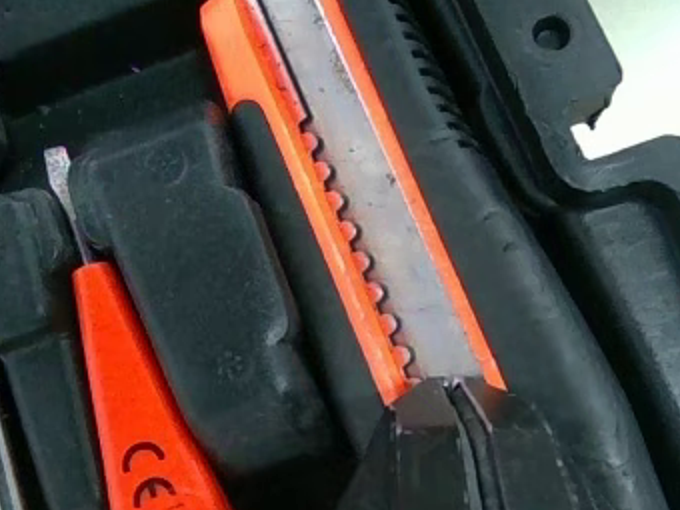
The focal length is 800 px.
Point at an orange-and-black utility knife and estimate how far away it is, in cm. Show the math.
Pixel: (421, 275)
Endpoints: (323, 367), (538, 249)
Size in pixels = √((538 - 323)² + (367 - 249)²) = 245 px
Actual size ≈ 3.0 cm
Depth = focal length · actual size / size in pixels = 800 · 3.0 / 245 = 9.8 cm
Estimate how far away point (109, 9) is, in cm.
11.1
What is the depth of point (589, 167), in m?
0.094
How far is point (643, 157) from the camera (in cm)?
9.3
